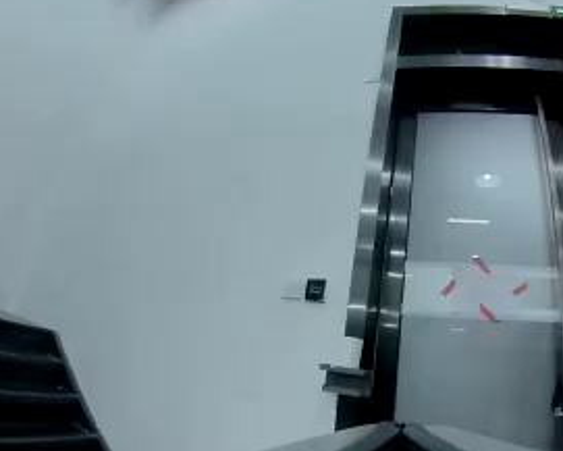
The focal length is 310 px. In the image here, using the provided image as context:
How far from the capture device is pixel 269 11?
252.9cm

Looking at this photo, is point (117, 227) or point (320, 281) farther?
point (117, 227)

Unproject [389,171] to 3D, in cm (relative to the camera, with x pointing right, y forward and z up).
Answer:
(48.4, 139.3, 26.1)

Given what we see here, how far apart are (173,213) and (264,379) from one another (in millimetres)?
1063

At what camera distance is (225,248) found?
155.9 cm

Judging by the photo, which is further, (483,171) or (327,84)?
(327,84)

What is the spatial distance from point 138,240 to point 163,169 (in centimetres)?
46.4

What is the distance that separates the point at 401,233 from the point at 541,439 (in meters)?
1.08

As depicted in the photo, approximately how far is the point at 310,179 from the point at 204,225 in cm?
59.5

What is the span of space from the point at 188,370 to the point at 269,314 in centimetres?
48.3

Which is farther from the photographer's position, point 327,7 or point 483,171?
point 327,7

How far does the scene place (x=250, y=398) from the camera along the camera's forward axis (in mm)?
1202

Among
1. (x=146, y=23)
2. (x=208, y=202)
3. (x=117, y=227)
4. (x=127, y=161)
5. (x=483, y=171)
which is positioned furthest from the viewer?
(x=146, y=23)

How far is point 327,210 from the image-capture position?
138.6cm

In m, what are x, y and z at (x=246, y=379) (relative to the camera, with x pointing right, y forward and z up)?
(-0.173, 1.242, -0.620)

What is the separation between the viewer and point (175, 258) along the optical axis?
1.69 metres

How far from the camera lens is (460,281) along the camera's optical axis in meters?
1.15

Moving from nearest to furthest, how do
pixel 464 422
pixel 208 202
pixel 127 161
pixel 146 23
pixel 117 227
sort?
pixel 464 422 → pixel 208 202 → pixel 117 227 → pixel 127 161 → pixel 146 23

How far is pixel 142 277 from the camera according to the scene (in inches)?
69.34

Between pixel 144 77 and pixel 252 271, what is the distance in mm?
2414

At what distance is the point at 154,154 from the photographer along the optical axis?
7.184 ft

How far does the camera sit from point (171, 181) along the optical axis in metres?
1.97

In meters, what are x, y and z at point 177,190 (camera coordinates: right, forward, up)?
(-0.601, 1.908, 0.206)
